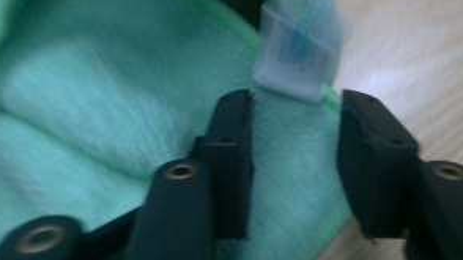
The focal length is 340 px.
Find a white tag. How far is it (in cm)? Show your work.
Location: (295, 60)
Edges: (261, 42), (327, 79)
Span in the image = sqrt((327 - 261)^2 + (79 - 42)^2) = 76 px
Real span: about 2.3 cm
Distance = focal length * real span / span in the image = 340 * 2.3 / 76 = 10.3 cm
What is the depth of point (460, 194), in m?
0.065
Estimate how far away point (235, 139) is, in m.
0.078
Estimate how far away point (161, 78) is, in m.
0.104
